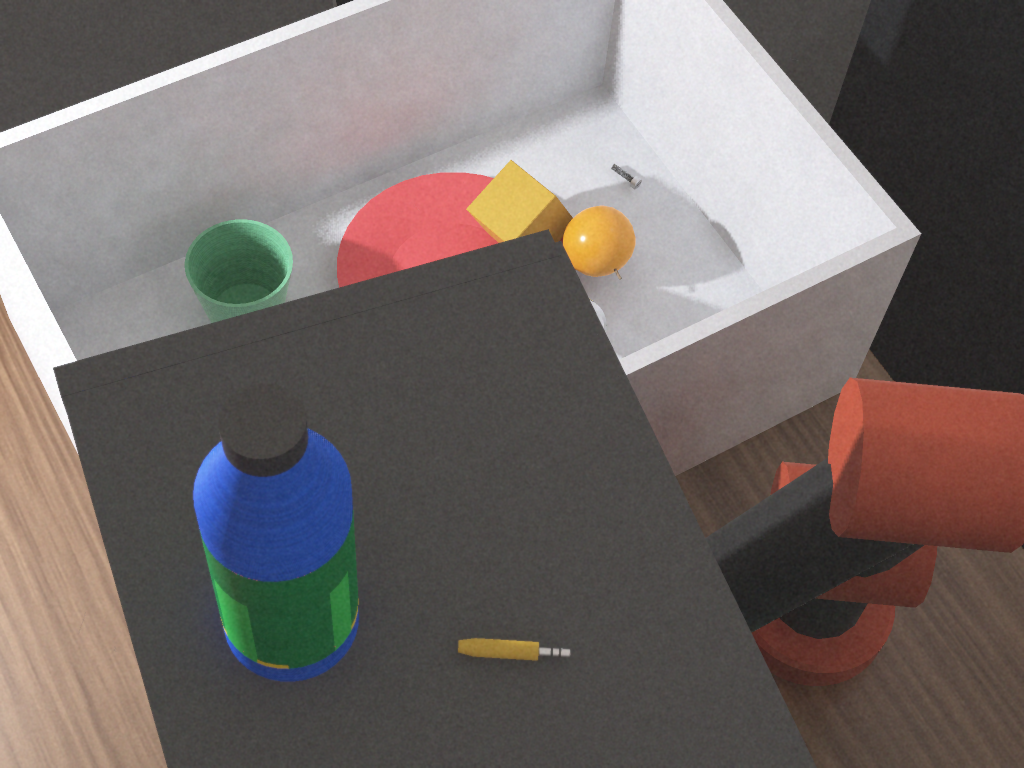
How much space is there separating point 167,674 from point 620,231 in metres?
0.774

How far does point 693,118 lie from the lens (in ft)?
4.687

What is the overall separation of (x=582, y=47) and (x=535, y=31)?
0.071 metres

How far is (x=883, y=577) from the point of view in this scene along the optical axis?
113.2 cm

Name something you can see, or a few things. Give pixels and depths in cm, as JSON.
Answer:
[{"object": "bottle", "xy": [279, 536], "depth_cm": 58.5}, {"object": "bolt", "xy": [627, 176], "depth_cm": 149.6}]

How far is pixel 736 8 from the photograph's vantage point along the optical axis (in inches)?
97.13

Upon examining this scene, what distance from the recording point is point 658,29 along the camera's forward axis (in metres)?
1.418

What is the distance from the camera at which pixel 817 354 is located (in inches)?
51.22

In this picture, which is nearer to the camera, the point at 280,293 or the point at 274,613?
the point at 274,613

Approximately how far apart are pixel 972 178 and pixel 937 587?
0.628m

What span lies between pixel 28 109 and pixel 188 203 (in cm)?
102.5

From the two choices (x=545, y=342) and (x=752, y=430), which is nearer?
(x=545, y=342)

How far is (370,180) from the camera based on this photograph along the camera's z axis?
4.877 feet

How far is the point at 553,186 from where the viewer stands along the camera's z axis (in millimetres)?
1495

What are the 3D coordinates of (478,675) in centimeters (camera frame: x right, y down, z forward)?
(-1.4, 12.4, 69.9)

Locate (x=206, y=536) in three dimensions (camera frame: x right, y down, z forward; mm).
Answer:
(-112, 56, 599)

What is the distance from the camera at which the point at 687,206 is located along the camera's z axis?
1.492 m

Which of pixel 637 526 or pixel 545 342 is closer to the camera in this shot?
pixel 637 526
